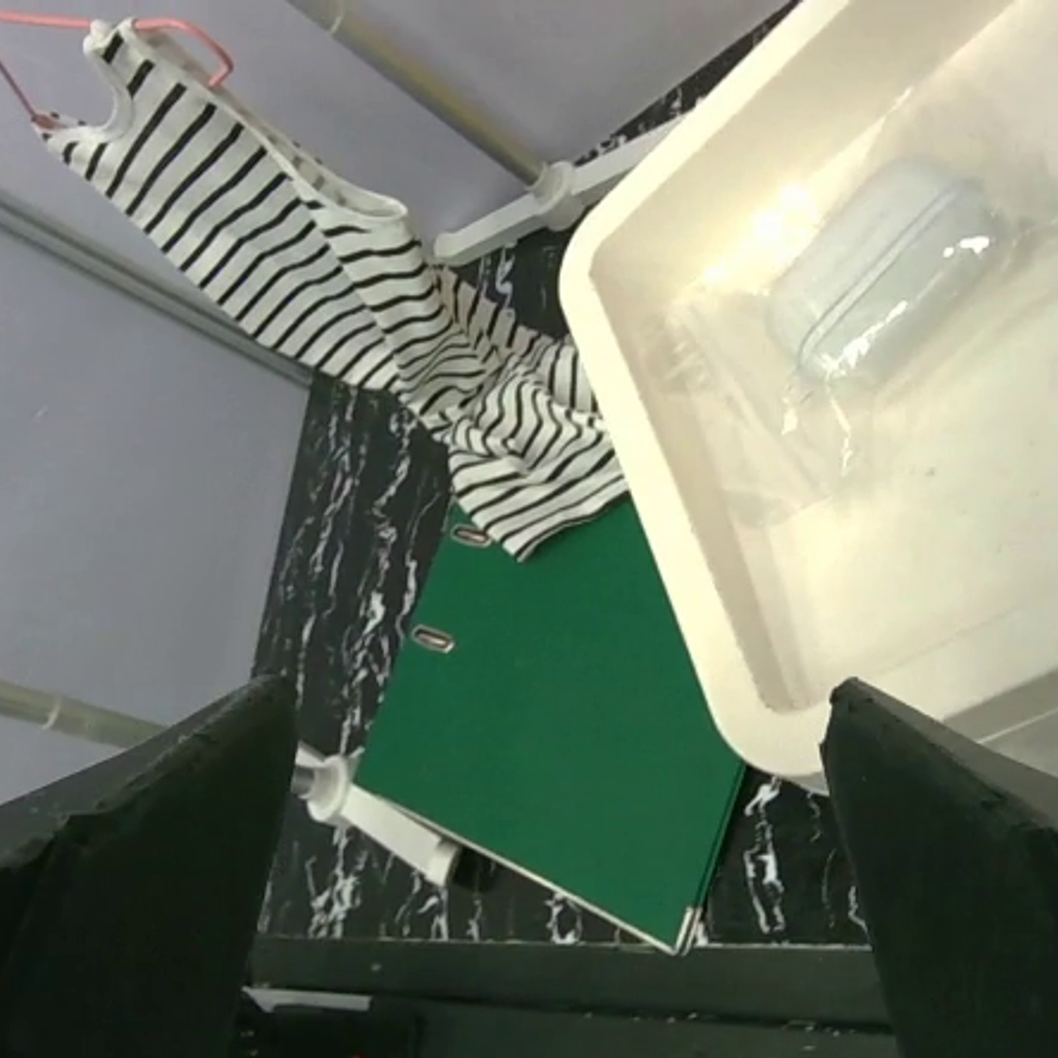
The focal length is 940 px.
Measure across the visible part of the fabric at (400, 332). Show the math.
Actual size ≈ 38.3 cm
Edge pixels: (110, 89), (605, 504)
Size in pixels = √((605 - 110)² + (504 - 89)²) = 646 px
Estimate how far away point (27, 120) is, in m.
0.887
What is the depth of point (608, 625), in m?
0.596
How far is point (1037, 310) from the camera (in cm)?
21.7
